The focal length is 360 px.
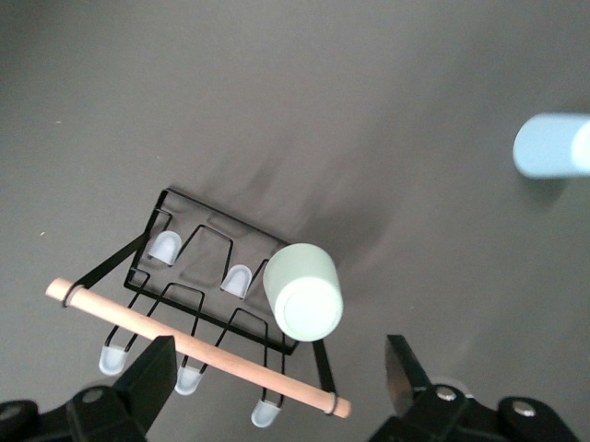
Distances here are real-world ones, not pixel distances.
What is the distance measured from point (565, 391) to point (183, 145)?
63.8 centimetres

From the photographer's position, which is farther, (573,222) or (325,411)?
(573,222)

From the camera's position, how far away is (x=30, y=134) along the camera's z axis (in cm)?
38.9

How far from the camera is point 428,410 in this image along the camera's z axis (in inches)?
3.84

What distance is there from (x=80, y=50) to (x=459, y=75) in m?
0.427

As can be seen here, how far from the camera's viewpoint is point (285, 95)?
40.6cm

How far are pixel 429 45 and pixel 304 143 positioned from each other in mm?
183

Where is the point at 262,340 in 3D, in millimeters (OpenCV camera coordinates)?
(-45, 151, 456)

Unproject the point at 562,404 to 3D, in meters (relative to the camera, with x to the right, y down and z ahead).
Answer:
(0.396, 0.272, 0.528)

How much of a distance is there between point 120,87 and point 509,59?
1.481ft

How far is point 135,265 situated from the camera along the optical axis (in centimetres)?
42.5

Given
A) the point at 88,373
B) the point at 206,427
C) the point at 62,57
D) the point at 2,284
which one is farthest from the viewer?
the point at 206,427

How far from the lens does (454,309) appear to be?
480mm

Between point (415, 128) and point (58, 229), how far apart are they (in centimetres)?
43.7

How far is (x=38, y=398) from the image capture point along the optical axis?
0.448 metres

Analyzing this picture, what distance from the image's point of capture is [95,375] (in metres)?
0.450

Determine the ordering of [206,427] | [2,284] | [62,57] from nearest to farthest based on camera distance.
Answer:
[62,57]
[2,284]
[206,427]

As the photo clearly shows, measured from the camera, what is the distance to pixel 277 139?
415 millimetres

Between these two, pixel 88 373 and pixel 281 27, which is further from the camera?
pixel 88 373

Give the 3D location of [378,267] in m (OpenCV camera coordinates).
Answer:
(0.104, 0.058, 0.458)

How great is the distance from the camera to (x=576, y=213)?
470 millimetres

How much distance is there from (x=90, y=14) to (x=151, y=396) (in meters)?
0.409

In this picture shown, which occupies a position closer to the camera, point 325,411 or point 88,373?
point 325,411
